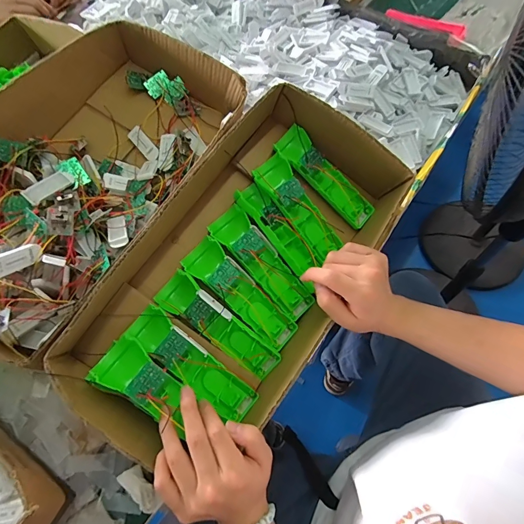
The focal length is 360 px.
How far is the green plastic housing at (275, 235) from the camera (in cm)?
46.7
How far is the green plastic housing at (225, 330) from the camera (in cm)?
42.7
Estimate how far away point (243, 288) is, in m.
0.428
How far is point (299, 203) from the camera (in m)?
0.457
